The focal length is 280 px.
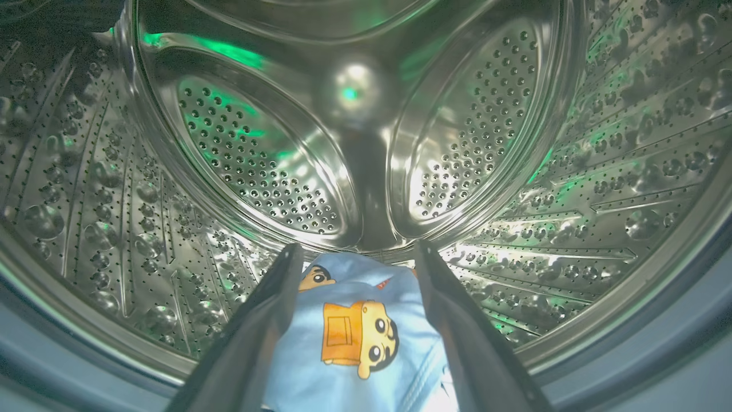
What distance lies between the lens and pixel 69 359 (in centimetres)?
12.0
